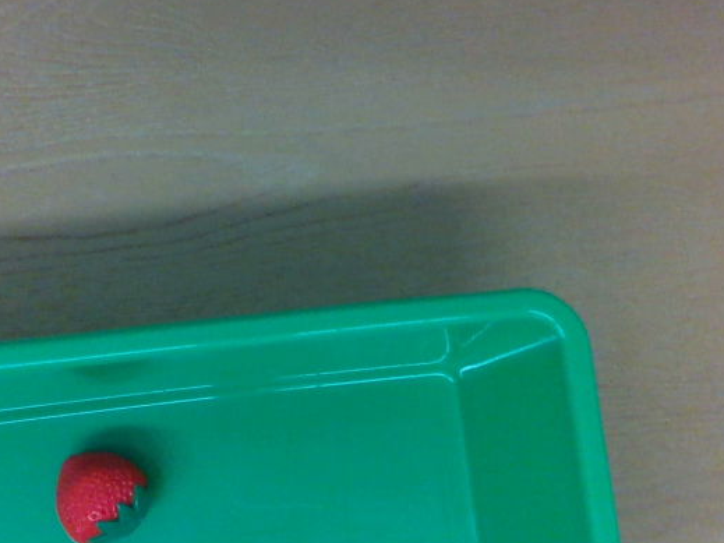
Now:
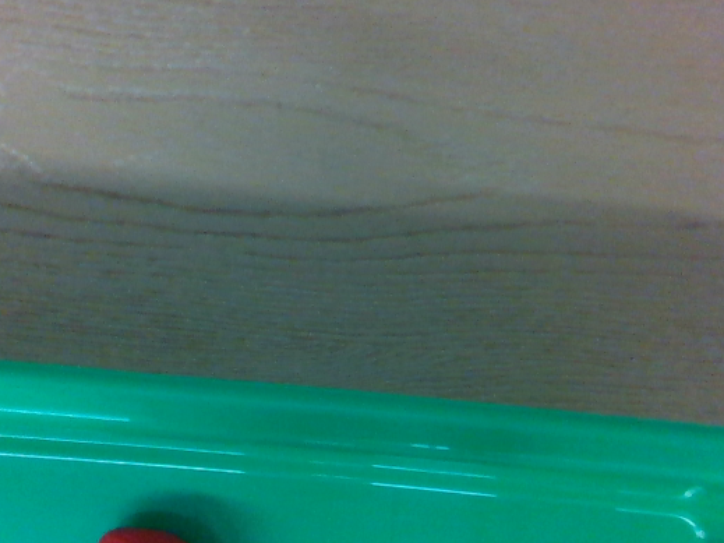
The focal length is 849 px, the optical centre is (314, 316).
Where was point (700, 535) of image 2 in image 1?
[452, 381]
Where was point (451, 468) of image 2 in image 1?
[286, 373]
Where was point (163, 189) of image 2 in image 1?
[60, 227]
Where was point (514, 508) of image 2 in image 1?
[333, 391]
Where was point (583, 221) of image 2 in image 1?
[344, 195]
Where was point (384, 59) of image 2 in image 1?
[191, 112]
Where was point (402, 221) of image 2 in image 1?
[225, 218]
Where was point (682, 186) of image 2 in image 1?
[404, 160]
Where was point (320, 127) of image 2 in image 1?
[157, 166]
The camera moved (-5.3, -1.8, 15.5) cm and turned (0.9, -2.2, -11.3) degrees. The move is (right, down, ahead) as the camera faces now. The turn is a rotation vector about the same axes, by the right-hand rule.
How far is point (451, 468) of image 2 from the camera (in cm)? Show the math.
Same point in image 1: (286, 373)
Lens distortion: small
Without the rotation = (286, 373) rotated by (-0.9, 2.2, 11.3) degrees = (306, 383)
Parallax in x = 306 - 451 = -145 px
Pixels from centre = 306 - 314 = -8 px
Depth = (focal length * move right - pixels from centre * move ahead) / parallax = (849 * (-5.3) - (-8) * 15.5) / (-145) = (-4499.7 - (-124)) / (-145) = -4375.7 / (-145) = 30.2 cm
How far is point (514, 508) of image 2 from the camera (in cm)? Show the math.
Same point in image 1: (333, 391)
Lens distortion: small
Without the rotation = (333, 391) rotated by (-0.9, 2.2, 11.3) degrees = (349, 410)
Parallax in x = 349 - 514 = -165 px
Pixels from centre = 349 - 314 = 35 px
Depth = (focal length * move right - pixels from centre * move ahead) / parallax = (849 * (-5.3) - 35 * 15.5) / (-165) = (-4499.7 - 542.5) / (-165) = -5042.2 / (-165) = 30.6 cm
